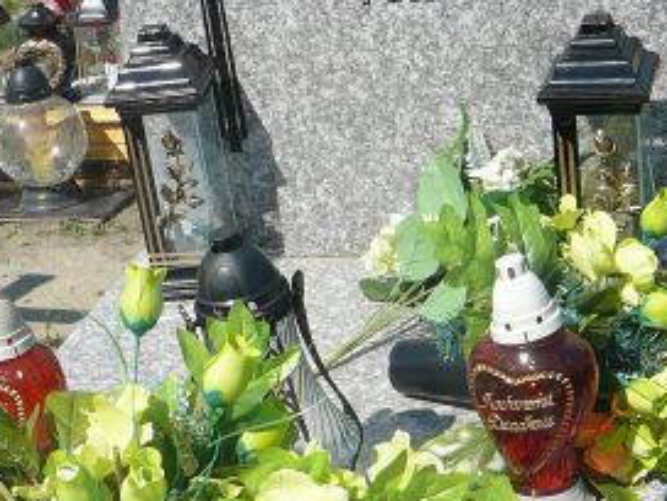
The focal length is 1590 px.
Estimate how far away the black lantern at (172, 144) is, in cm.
229.7
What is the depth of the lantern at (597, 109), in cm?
206.4
